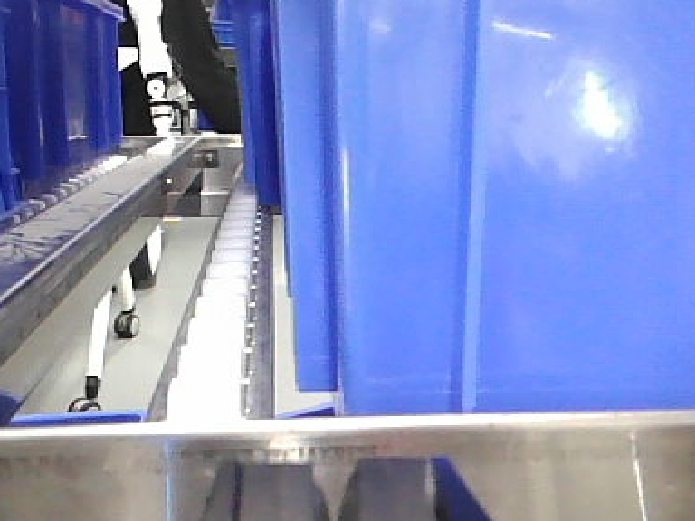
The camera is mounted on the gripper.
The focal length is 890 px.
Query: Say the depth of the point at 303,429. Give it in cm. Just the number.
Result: 21.9
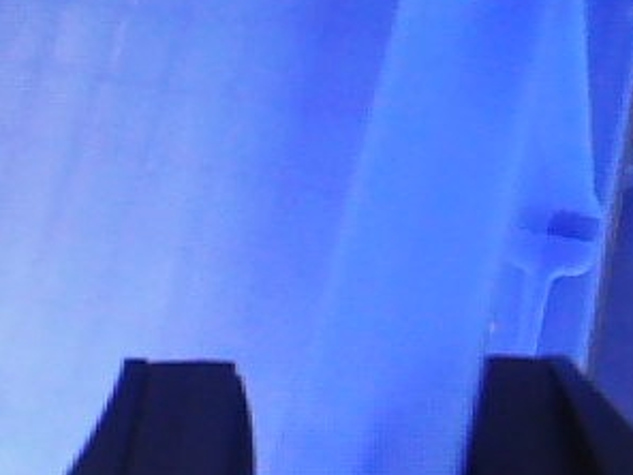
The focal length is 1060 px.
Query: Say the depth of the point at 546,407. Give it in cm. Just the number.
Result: 10.2
